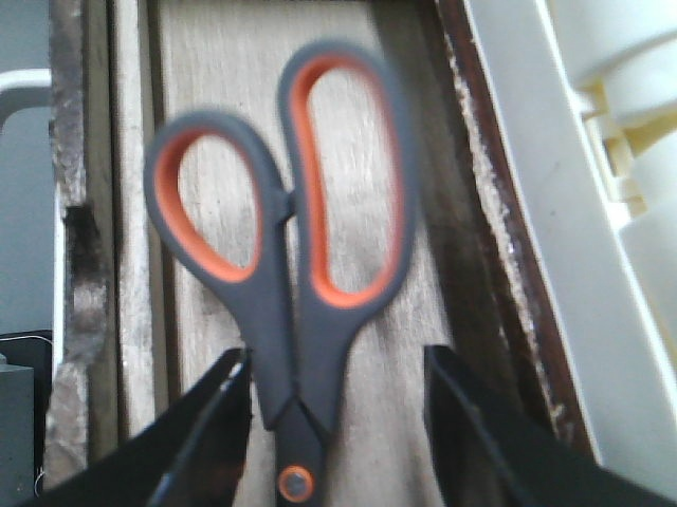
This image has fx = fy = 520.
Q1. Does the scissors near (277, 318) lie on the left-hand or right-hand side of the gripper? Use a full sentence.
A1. In this image, the scissors near (277, 318) sits on the gripper's left.

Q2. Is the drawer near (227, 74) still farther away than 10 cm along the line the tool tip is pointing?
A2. yes

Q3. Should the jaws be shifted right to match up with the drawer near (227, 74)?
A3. no

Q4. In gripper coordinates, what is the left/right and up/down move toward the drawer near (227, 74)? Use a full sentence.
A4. To line the gripper up with the drawer near (227, 74) in its own frame, it should move 5.0 cm left and 6.0 cm up.

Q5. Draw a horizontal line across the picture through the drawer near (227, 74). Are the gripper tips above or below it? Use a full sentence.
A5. In the picture, the gripper tips are below the drawer near (227, 74).

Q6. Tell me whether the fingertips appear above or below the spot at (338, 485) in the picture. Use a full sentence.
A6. In the picture, the fingertips are above the spot at (338, 485).

